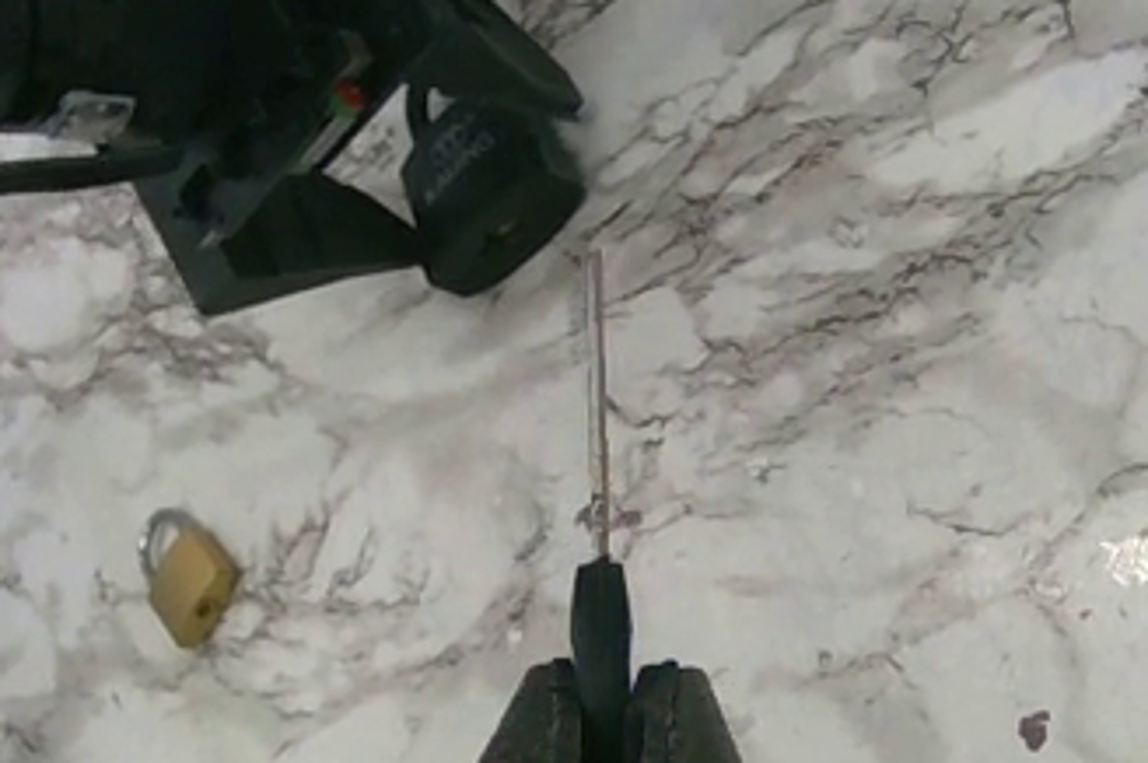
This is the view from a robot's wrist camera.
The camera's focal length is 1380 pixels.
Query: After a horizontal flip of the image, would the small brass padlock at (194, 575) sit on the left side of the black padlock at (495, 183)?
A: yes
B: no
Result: B: no
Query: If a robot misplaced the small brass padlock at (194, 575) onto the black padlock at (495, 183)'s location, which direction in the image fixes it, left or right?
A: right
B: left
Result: B: left
